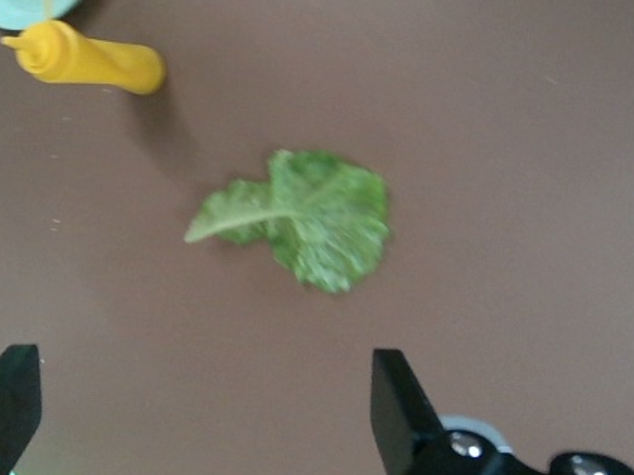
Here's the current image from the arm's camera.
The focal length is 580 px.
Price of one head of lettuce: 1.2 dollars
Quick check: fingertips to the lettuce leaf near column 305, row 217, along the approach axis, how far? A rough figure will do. About 12 inches
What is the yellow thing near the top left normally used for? It's a squeeze bottle, normally used for dispensing a sauce such as mustard.
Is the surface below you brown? Yes, the surface is brown.
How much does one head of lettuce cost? 1.2 dollars.
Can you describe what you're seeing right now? I see a green lettuce leaf lying on a brown surface, with a yellow squeeze bottle at the top left and my black gripper fingers at the bottom.
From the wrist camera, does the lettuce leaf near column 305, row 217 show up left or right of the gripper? Right
